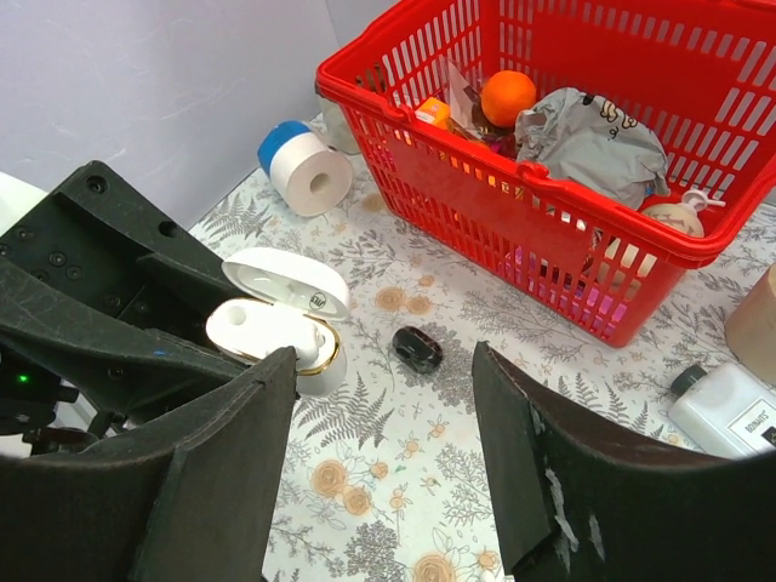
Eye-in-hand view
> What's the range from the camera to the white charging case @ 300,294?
17.7cm
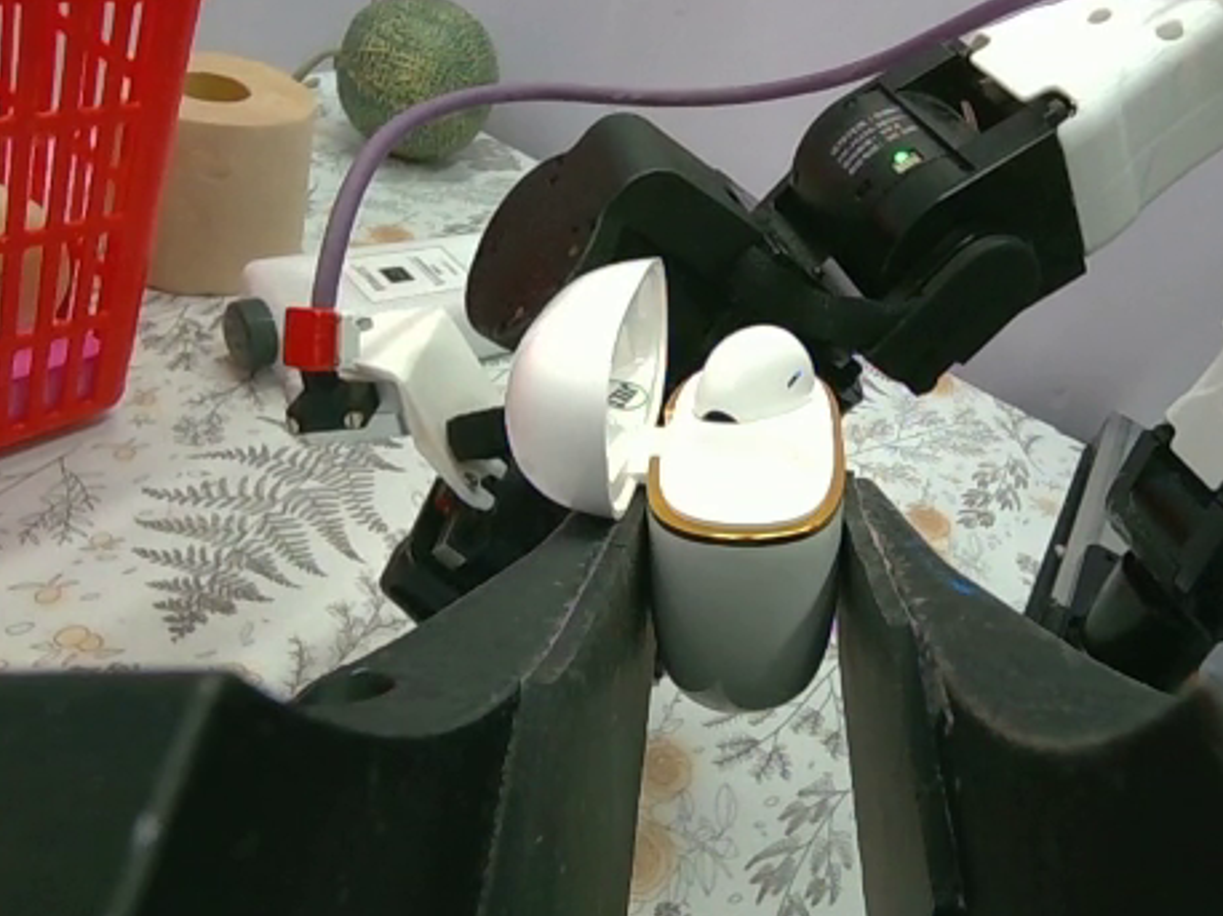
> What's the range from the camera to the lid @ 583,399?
11.0cm
